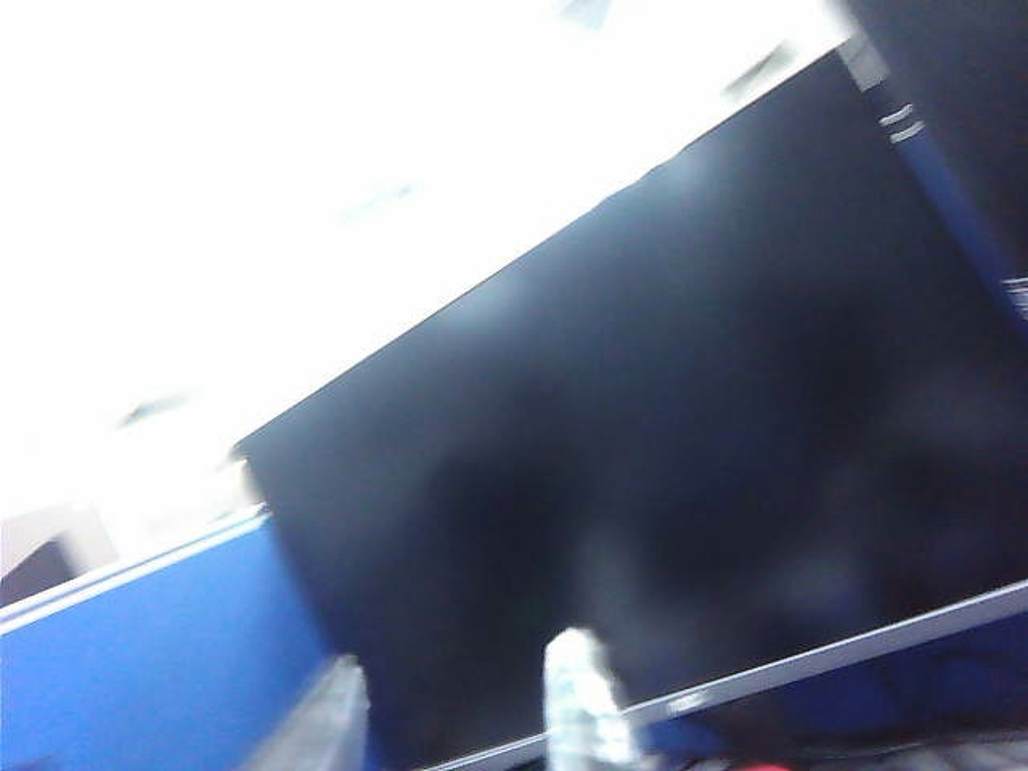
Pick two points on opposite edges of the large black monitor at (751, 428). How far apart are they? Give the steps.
Actual size ≈ 59.0 cm
Edges: (368, 675), (987, 277)
Size in pixels = √((987 - 368)² + (675 - 277)²) = 736 px
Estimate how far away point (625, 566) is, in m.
0.560
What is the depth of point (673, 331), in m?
0.523
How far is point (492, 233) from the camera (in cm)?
162.1
